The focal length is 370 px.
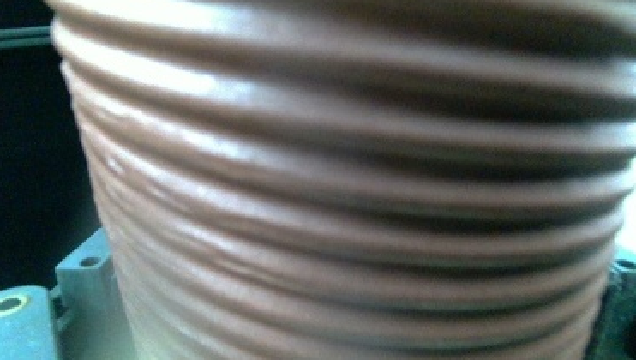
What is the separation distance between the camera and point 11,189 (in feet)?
3.154

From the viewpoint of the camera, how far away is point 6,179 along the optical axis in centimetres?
94.9

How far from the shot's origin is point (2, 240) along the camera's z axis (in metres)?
0.970

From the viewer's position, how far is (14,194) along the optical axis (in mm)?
968

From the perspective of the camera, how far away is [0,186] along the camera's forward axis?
94.7cm

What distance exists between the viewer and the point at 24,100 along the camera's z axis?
3.031 feet

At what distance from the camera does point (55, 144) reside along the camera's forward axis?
996mm

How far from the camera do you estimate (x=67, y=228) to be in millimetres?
1065
